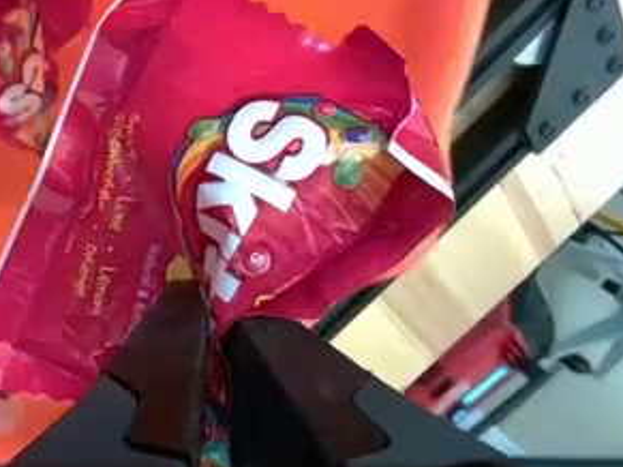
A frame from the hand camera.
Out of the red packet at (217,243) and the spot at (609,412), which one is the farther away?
spot at (609,412)
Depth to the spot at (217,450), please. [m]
0.098
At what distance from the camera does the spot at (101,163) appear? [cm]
11.2
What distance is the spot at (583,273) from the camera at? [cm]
217.0
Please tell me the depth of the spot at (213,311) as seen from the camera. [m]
0.099
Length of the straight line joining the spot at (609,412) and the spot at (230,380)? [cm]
285.4
